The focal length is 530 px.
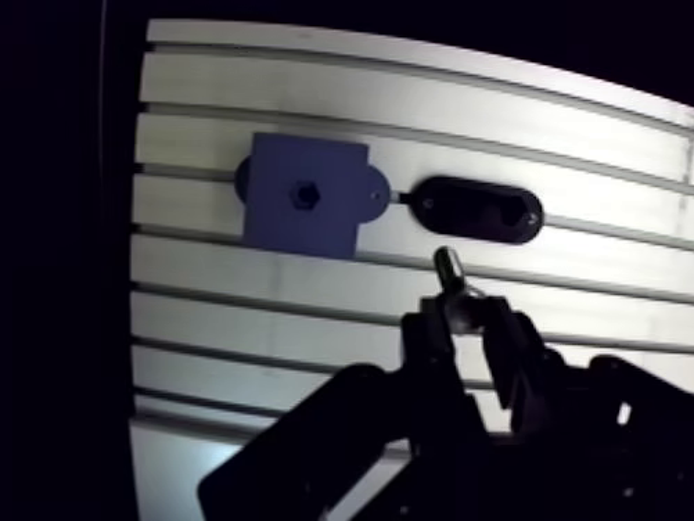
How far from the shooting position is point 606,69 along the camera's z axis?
38.0cm

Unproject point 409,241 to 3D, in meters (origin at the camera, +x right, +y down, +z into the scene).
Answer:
(0.049, -0.015, 0.415)

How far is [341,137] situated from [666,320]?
1.104ft

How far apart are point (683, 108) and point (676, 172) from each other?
58 mm

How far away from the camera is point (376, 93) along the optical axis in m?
0.39

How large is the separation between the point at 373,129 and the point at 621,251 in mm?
234

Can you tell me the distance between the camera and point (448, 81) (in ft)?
1.28

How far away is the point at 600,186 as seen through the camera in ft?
1.31

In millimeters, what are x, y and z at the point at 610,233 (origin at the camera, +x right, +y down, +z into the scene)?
(224, -24, 415)

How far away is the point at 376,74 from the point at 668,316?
33.9 centimetres

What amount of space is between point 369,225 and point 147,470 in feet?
1.02

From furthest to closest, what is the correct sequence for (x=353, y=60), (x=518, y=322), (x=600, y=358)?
(x=353, y=60), (x=518, y=322), (x=600, y=358)

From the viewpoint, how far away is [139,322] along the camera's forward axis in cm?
43.4

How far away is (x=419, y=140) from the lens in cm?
40.3

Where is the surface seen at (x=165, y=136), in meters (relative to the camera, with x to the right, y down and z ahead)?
(-0.145, -0.099, 0.399)

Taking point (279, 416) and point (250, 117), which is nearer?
point (250, 117)

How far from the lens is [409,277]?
16.61 inches

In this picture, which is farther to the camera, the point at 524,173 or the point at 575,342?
the point at 575,342

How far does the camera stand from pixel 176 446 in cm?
44.7

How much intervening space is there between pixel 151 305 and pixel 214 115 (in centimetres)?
16.7

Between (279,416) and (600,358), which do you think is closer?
(600,358)

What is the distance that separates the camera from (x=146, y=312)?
43.2 centimetres

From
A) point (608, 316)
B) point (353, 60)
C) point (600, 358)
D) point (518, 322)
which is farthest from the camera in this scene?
point (608, 316)
